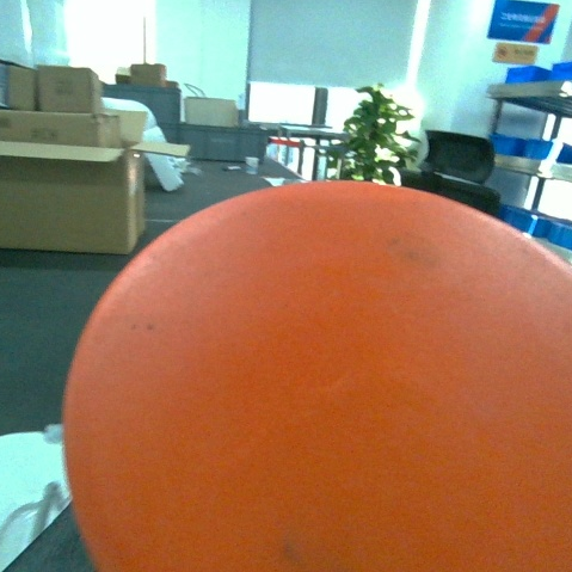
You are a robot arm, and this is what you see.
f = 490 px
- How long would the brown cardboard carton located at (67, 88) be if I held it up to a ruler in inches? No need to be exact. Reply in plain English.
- around 5 inches
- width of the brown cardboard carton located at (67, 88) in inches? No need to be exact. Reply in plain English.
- It measures about 4 inches.
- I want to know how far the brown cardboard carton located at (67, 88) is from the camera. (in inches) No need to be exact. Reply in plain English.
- I'd say 42 inches.
